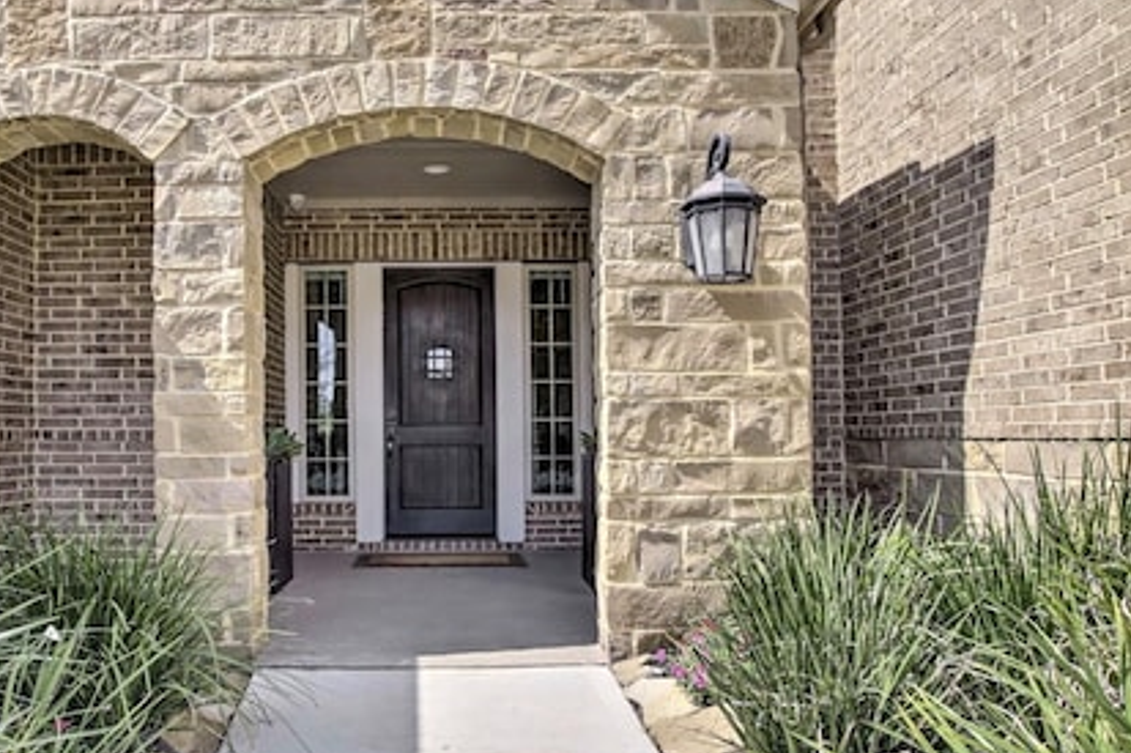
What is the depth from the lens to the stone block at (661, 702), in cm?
363.5
